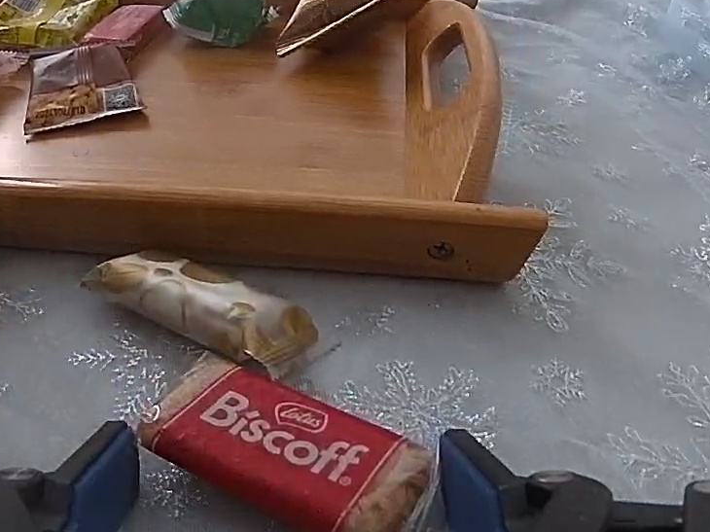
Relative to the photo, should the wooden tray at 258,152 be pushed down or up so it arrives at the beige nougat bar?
down

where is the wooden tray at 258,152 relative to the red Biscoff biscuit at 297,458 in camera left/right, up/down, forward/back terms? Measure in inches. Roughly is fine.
left: 1, up: 3, forward: 6

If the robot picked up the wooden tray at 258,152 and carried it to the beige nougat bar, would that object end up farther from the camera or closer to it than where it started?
closer

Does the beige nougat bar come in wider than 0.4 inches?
yes

